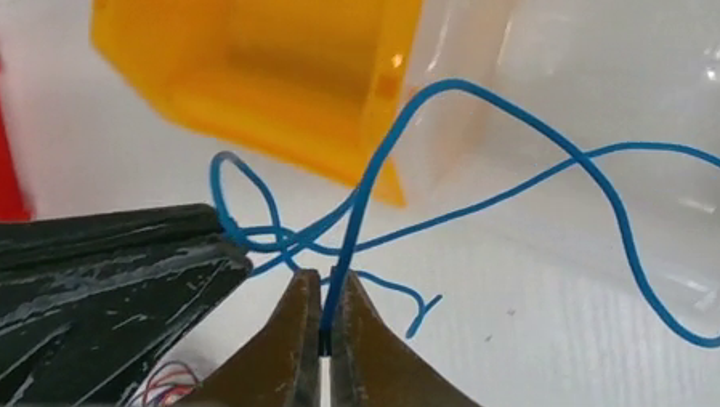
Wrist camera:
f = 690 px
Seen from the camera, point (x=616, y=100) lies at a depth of 26.1 cm.
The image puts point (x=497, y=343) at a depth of 30.8 cm.
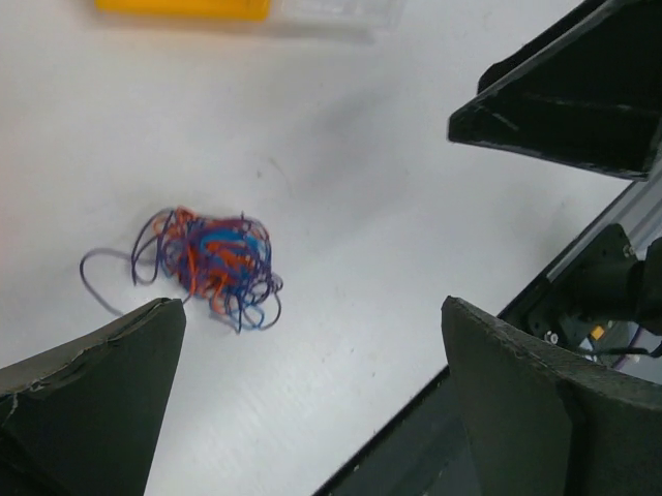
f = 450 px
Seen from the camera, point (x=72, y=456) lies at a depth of 8.0 cm.
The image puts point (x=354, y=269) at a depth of 38.2 cm.
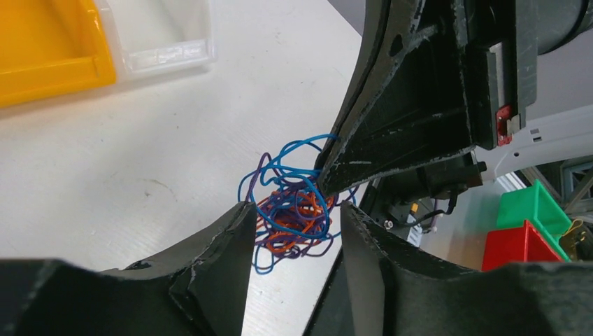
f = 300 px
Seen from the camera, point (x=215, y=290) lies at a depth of 8.2 cm.
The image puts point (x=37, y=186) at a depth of 26.0 cm.
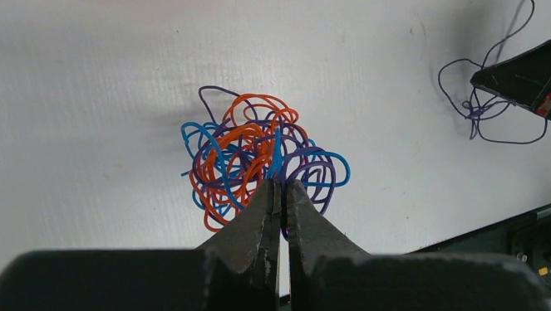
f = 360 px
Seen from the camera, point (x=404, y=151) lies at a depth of 36.2 cm.
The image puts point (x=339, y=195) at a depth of 34.2 cm.
